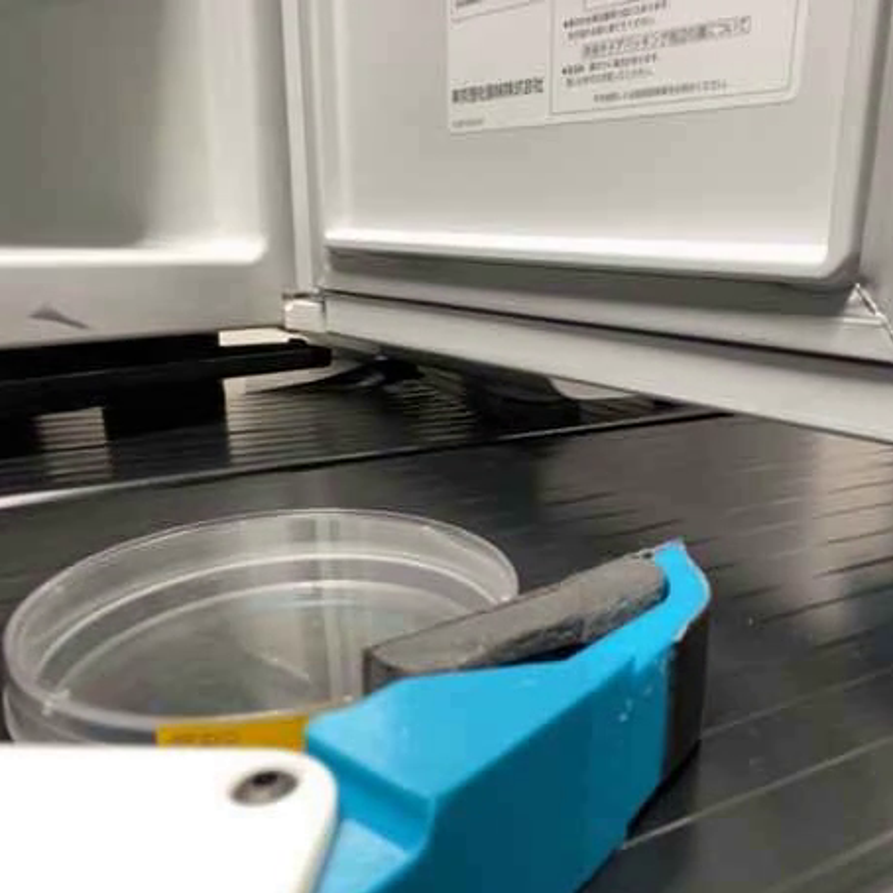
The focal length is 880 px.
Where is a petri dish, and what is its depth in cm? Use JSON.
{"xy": [231, 618], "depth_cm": 19.0}
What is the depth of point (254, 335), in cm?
47.8
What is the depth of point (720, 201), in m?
0.252
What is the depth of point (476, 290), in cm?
33.9
